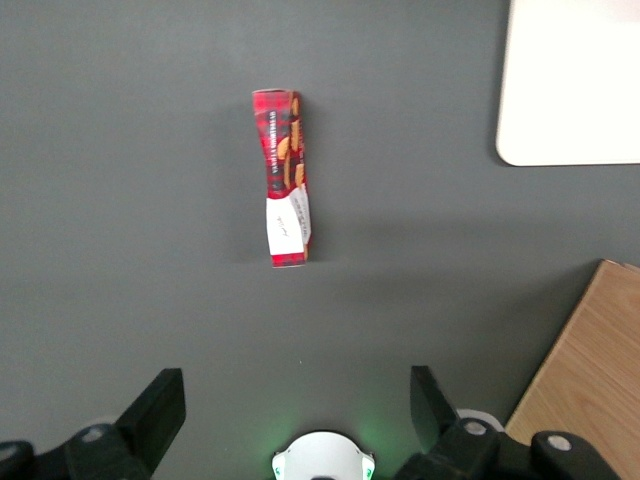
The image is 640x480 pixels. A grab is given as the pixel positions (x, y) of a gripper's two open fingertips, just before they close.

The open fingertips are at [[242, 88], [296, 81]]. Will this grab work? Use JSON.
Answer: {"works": false, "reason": "off_balance"}

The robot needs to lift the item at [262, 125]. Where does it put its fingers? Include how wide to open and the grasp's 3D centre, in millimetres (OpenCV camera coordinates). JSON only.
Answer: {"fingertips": [[252, 198], [316, 202]], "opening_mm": 80, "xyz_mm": [-48, -57, 491]}

